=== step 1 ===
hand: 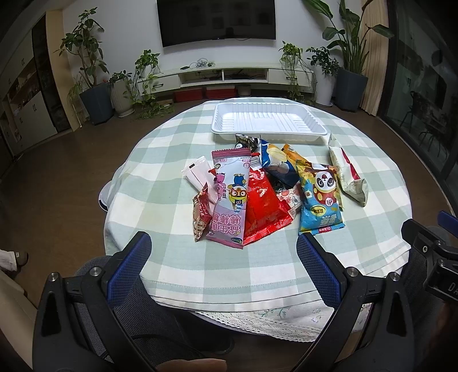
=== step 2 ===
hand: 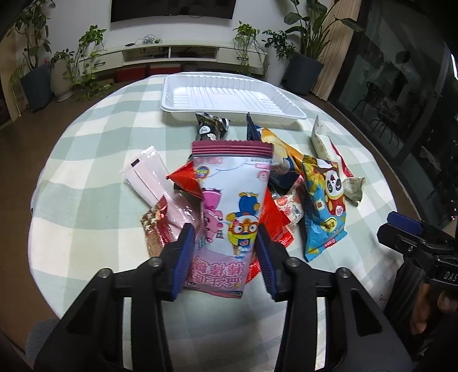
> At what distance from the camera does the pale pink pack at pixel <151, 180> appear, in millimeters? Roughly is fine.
about 181 mm
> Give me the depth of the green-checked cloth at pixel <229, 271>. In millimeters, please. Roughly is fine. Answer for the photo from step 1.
about 194 mm
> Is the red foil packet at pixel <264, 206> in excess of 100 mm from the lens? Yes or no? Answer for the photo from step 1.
yes
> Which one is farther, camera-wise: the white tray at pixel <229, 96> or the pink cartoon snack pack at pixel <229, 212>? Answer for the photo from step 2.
the white tray
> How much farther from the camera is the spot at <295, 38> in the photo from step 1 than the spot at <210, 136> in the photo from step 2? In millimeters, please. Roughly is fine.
1228 mm
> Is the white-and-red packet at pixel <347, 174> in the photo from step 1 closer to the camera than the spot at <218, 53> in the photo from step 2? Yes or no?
yes
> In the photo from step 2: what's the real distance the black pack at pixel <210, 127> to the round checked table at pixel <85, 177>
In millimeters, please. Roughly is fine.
about 171 mm
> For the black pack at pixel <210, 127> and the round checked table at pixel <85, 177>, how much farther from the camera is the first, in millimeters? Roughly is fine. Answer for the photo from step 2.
about 59 mm
